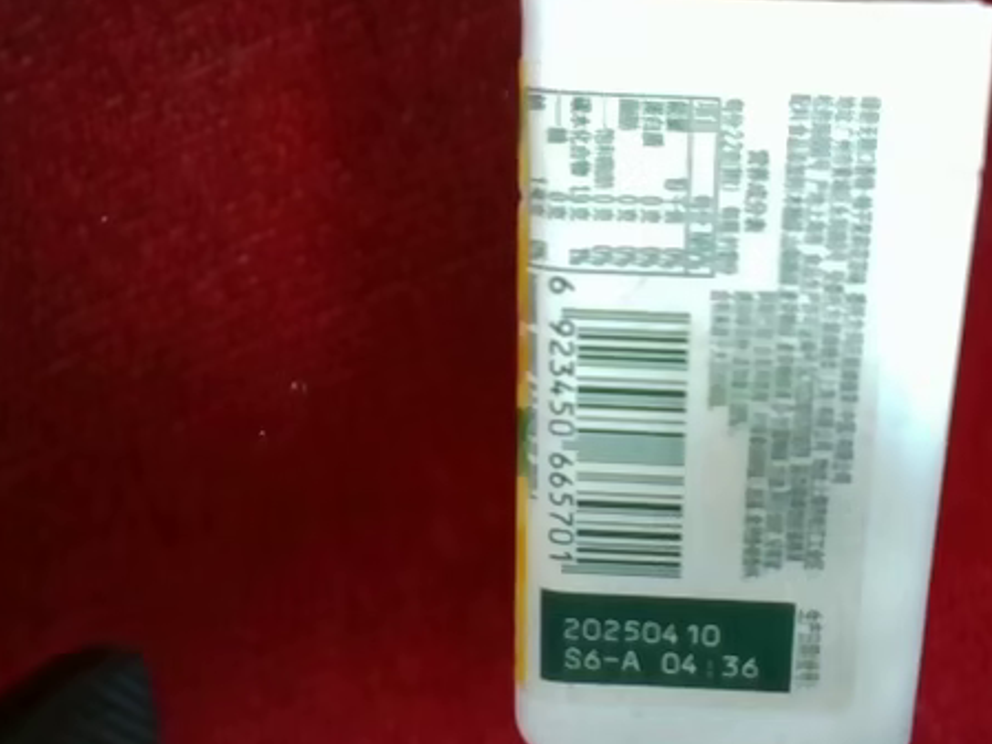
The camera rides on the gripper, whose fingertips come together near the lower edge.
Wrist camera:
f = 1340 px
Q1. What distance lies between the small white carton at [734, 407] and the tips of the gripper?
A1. 1.1 inches

